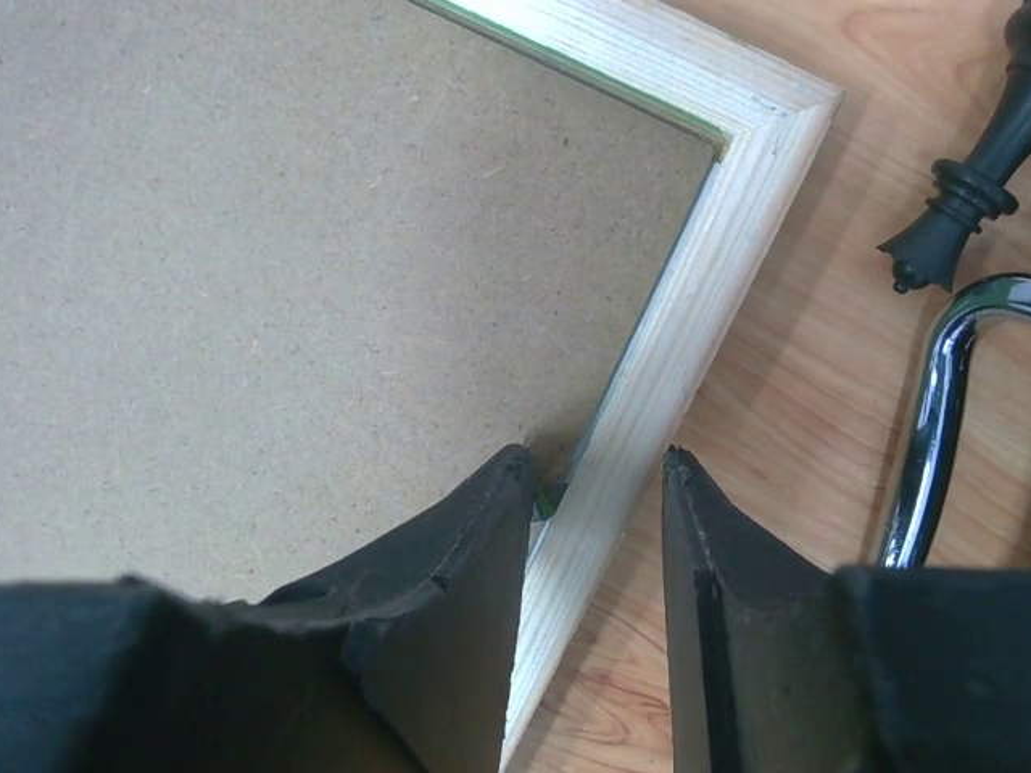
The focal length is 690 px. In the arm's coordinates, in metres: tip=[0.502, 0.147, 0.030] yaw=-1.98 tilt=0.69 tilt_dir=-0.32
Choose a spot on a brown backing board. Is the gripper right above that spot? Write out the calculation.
Brown backing board: pixel (311, 226)
Where the gripper would land: (588, 462)
Gap right in the picture ≈ -0.059 m
Gap up in the picture ≈ 0.052 m
Picture right, in the arm's axes = (cos(yaw), sin(yaw)) = (cos(-1.98), sin(-1.98)) = (-0.398, -0.917)
Picture up, in the arm's axes = (-sin(yaw), cos(yaw)) = (0.917, -0.398)
Move = gap right × picture right + gap up × picture up = -0.059 × (-0.398, -0.917) + 0.052 × (0.917, -0.398) = (0.071, 0.033) m
Target = tip + move = (0.502, 0.147) + (0.071, 0.033) = (0.573, 0.180) m
Distance to move = √(0.071² + 0.033²) = 0.078 m
Lined up (within 0.02 m)? 0.078 ≥ 0.02, so no
